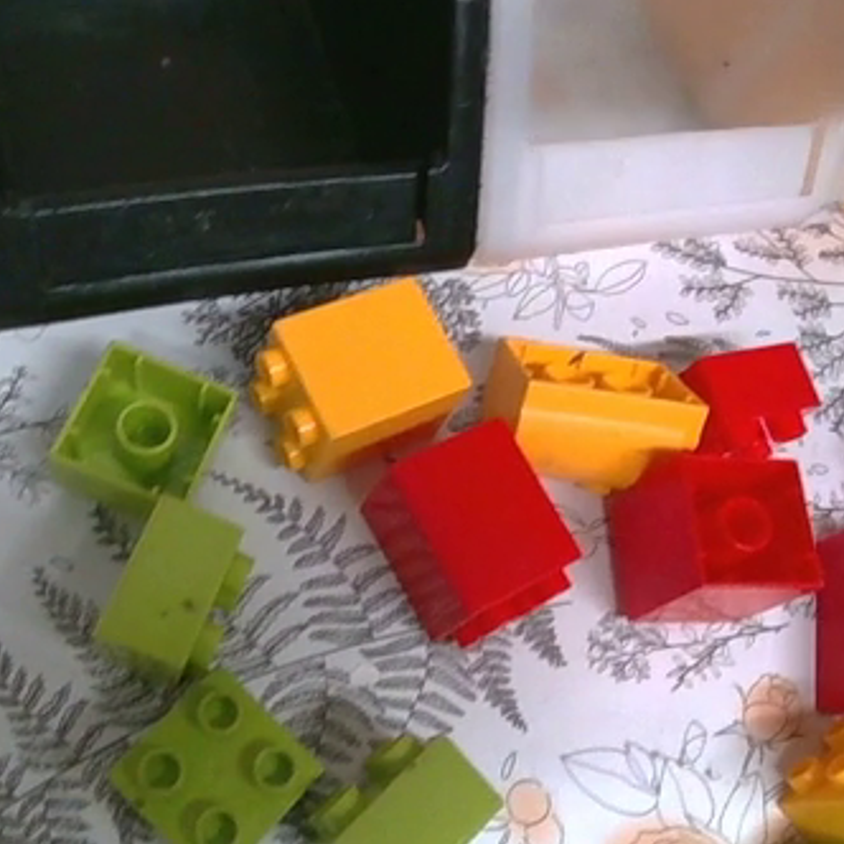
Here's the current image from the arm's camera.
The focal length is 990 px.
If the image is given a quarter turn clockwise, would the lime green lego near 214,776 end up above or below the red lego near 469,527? Above.
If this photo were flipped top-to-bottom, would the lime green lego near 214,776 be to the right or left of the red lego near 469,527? Left.
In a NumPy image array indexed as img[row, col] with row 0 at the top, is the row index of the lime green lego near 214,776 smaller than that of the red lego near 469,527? No.
